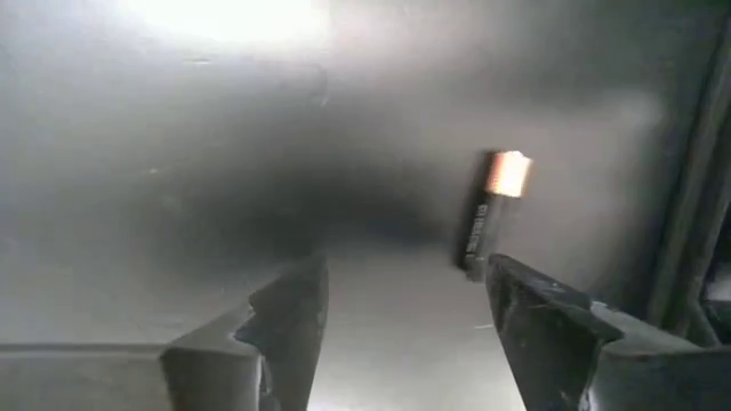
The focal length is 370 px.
In the left-right direction, the small battery is displaced from the claw by 0.035 metres right.
Looking through the camera, the small battery is about 0.125 metres away.
In the camera picture, the vertical way to aim at the small battery is up.
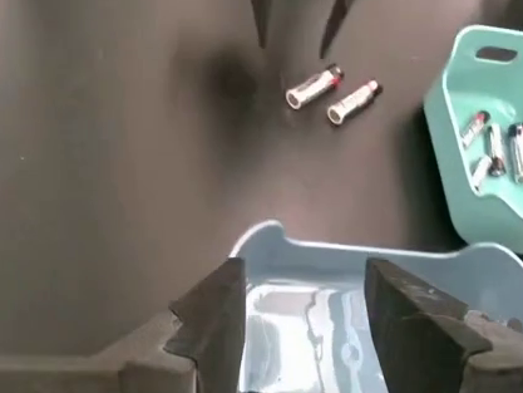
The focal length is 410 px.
In the left-right direction, the small battery at (326, 79) is displaced from the claw by 0.038 metres right.
Looking through the camera, the small battery at (326, 79) is about 0.310 metres away.
In the camera picture, the vertical way to aim at the small battery at (326, 79) is up.
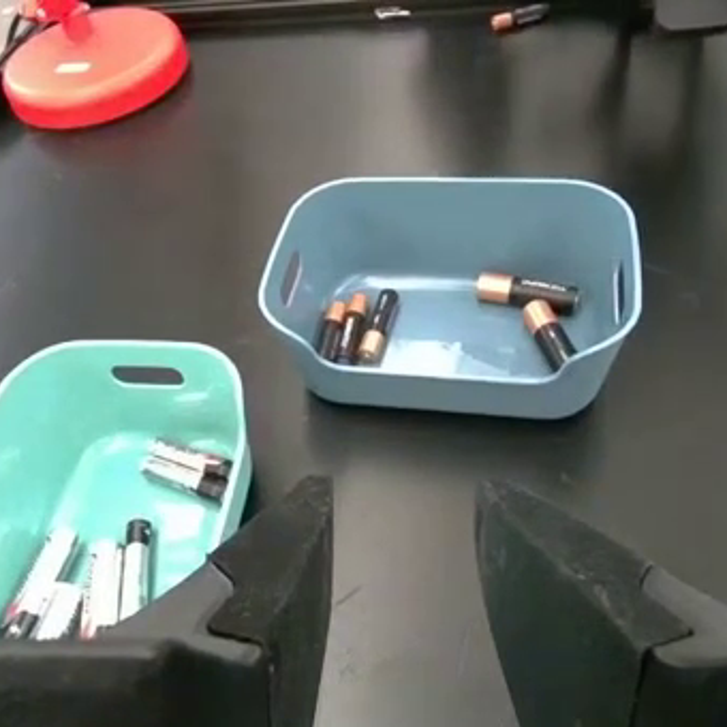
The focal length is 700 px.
In the left-right direction, the small battery at (137, 527) is displaced from the claw by 0.097 metres left.
Looking through the camera, the teal tray at (43, 473) is about 0.305 metres away.
In the camera picture, the vertical way to aim at the silver battery at (63, 610) is down.
